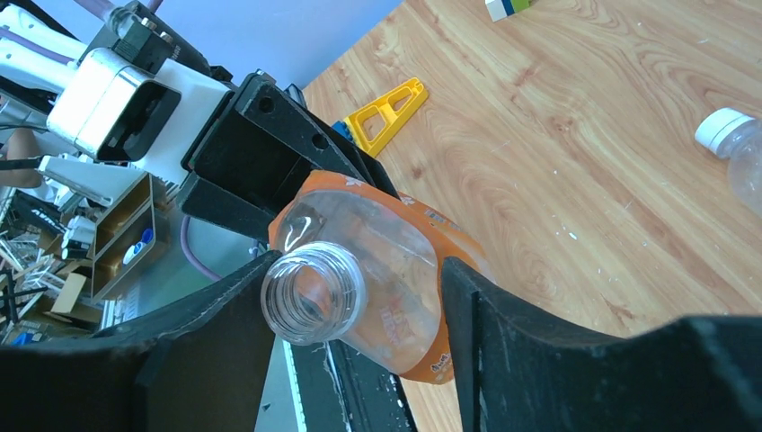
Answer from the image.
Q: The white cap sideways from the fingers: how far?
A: 26.1 centimeters to the right
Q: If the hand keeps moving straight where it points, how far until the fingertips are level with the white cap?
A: 15.2 centimeters
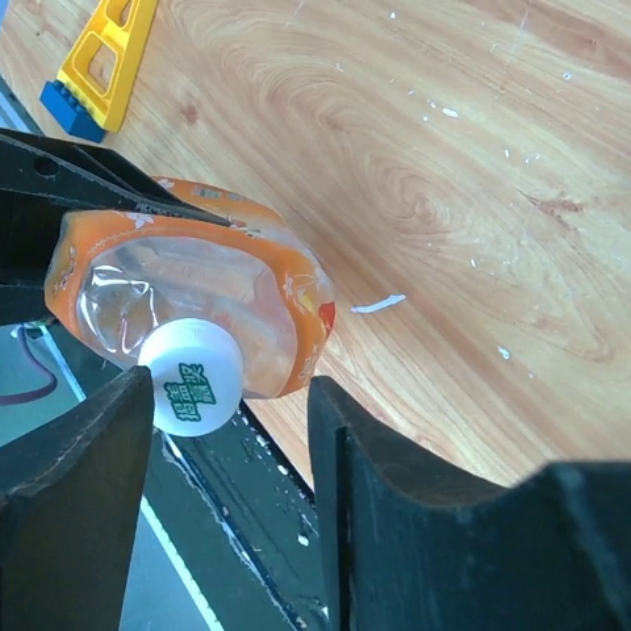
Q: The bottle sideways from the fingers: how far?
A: 1.2 centimeters to the left
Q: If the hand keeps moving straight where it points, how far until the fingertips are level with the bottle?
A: 3.8 centimeters
